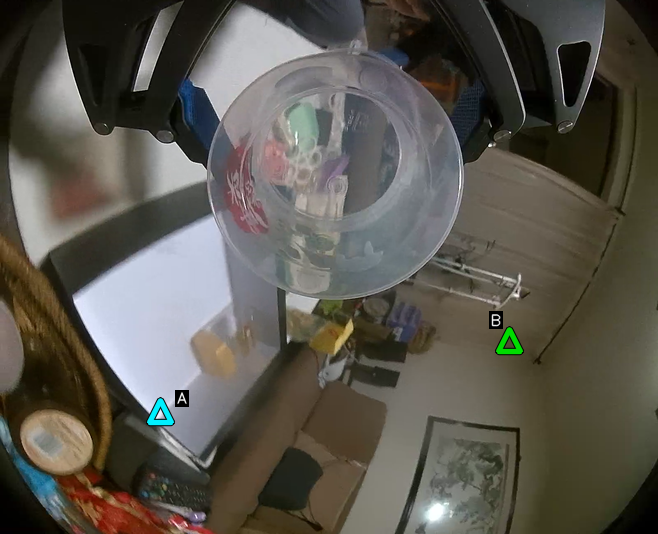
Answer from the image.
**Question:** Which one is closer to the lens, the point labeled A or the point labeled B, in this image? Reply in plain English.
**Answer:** The point labeled A.

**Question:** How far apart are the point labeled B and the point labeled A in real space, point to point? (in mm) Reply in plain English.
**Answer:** 2472 millimetres or so.

